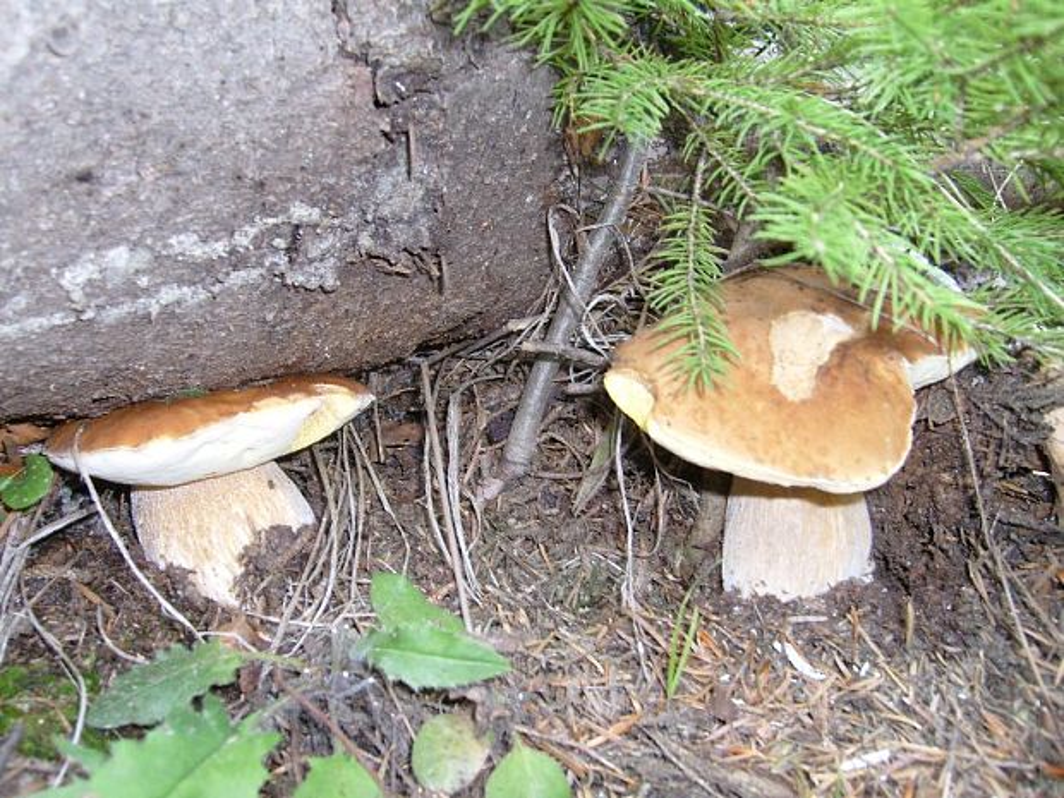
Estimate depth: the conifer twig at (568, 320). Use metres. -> About 0.481m.
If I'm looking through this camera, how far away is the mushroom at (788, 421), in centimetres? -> About 39.2cm.
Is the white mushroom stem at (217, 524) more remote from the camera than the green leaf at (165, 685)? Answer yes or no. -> Yes.
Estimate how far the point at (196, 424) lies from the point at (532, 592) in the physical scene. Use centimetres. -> About 13.6cm.
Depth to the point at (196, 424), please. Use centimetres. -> About 40.8cm.
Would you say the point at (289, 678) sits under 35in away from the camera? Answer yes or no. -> Yes.
